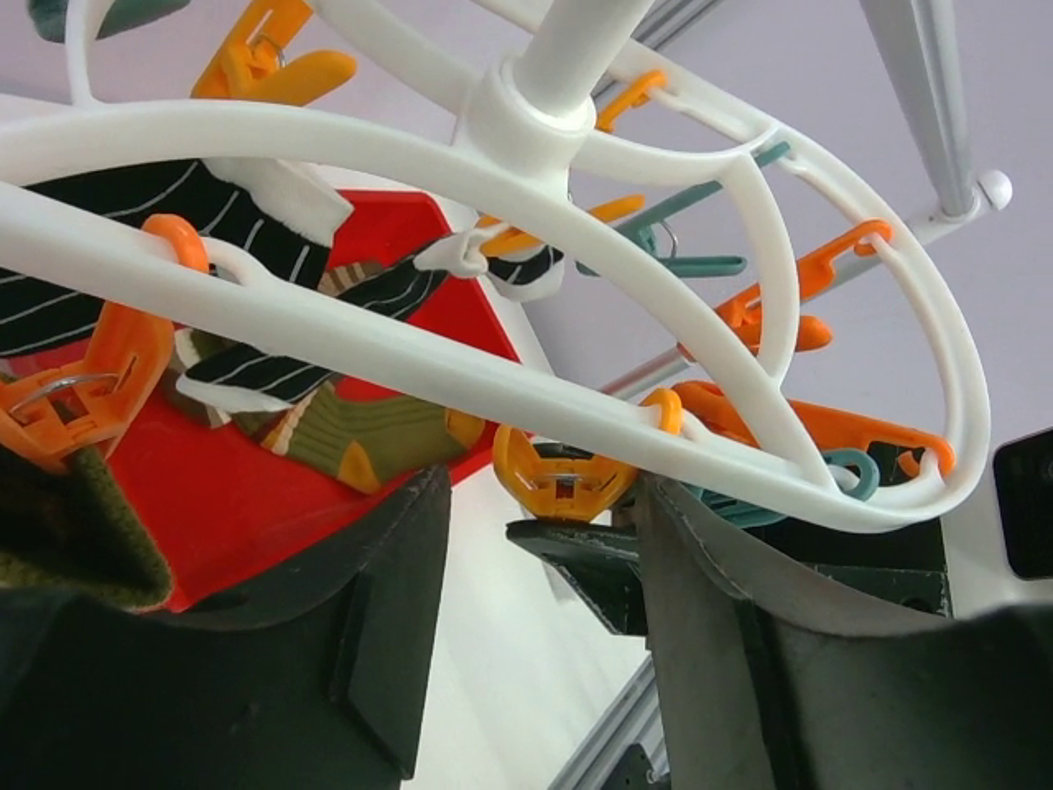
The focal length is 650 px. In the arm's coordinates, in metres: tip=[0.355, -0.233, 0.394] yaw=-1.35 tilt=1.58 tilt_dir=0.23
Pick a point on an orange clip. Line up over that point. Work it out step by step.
Orange clip: pixel (563, 476)
Where the gripper would land: (41, 736)
Offset right in the picture ≈ 0.015 m
Offset up in the picture ≈ 0.011 m
Picture right, in the arm's axes = (cos(yaw), sin(yaw)) = (cos(-1.35), sin(-1.35)) = (0.219, -0.976)
Picture up, in the arm's axes = (-sin(yaw), cos(yaw)) = (0.976, 0.219)
Move = offset right × picture right + offset up × picture up = 0.015 × (0.219, -0.976) + 0.011 × (0.976, 0.219) = (0.014, -0.012) m
Target = tip + move = (0.355, -0.233) + (0.014, -0.012) = (0.369, -0.245) m
Distance to move = √(0.014² + (-0.012)²) = 0.018 m
Lined up before the move (within 0.02 m)? 0.018 < 0.02, so yes
